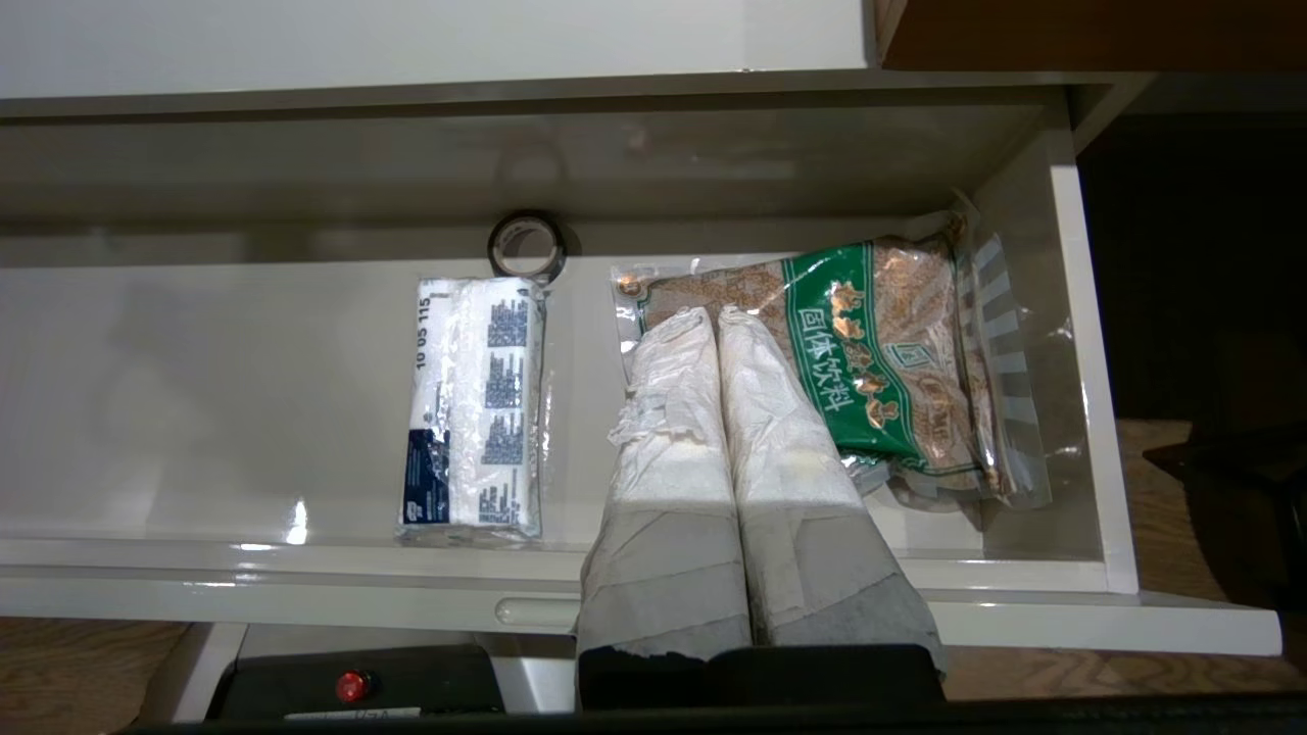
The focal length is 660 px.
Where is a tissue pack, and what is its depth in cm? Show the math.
Location: (476, 409)
Endpoints: (470, 527), (489, 278)
Size in the image = sqrt((489 - 470)**2 + (527 - 278)**2) = 250 px
Real size ~ 17.9 cm
Distance from the camera = focal length * real size / size in the image = 660 * 17.9 / 250 = 47.3 cm
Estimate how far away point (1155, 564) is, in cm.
84.4
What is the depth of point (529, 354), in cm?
47.7
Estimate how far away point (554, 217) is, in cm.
53.2
